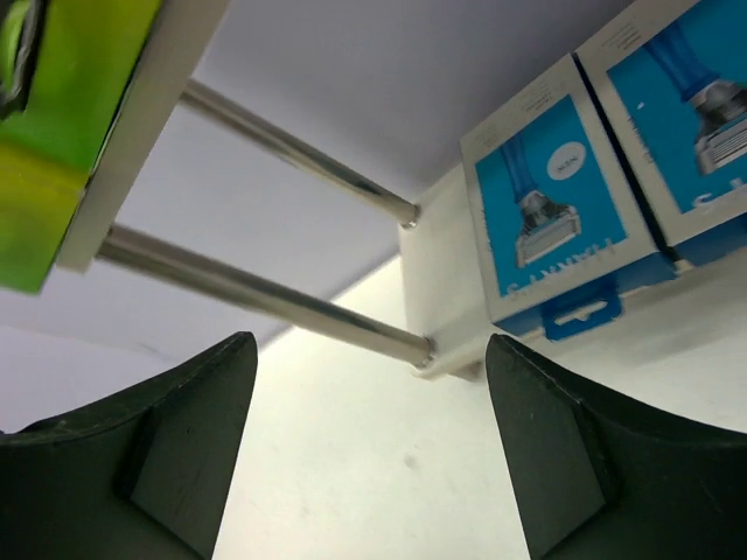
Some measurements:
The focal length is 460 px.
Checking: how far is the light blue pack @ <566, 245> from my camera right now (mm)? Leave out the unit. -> 292
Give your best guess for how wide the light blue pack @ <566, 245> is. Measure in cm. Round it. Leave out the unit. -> 11
